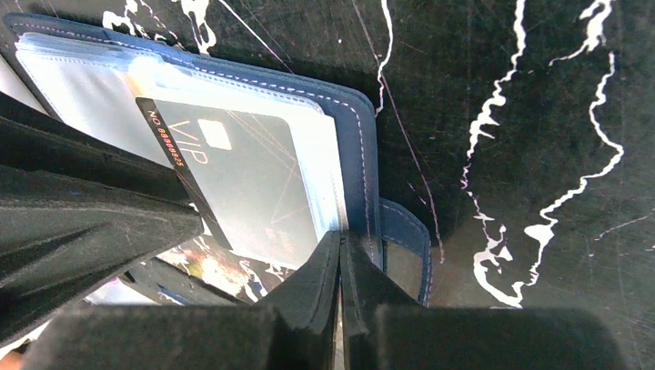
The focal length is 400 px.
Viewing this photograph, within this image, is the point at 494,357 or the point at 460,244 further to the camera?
the point at 460,244

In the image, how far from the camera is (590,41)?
0.222ft

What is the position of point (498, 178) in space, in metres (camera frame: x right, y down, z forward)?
(0.044, -0.002, 0.099)

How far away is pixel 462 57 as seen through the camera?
0.082 m

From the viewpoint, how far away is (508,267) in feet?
0.396

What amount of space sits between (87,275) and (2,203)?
0.155 ft

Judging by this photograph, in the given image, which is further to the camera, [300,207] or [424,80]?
[300,207]

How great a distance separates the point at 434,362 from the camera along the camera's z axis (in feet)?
0.099

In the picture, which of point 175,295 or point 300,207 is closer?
point 300,207

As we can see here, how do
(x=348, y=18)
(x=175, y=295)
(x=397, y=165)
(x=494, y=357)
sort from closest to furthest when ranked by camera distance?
(x=494, y=357) → (x=348, y=18) → (x=397, y=165) → (x=175, y=295)

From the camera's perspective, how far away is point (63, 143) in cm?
13.4

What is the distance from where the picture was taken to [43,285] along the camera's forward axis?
13.7 cm

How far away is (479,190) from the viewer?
105 mm

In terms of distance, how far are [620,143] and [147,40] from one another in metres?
0.135

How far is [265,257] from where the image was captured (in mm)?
184

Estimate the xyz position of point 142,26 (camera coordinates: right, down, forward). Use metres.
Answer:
(-0.059, -0.051, 0.128)

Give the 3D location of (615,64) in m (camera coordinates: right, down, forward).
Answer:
(0.052, -0.022, 0.068)

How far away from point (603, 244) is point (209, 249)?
0.695ft

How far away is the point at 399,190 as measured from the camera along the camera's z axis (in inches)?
4.78

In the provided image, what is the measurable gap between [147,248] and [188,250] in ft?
0.423

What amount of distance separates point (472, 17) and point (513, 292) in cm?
9.2

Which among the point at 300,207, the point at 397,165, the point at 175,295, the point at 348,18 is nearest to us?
the point at 348,18
